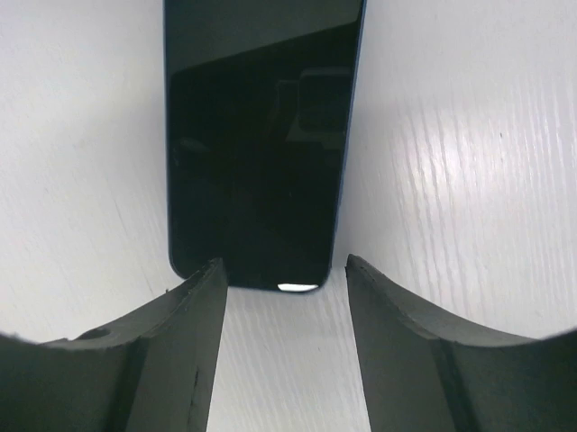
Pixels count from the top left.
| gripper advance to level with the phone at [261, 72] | 42 millimeters. |
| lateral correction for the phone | Left: 9 millimeters. |
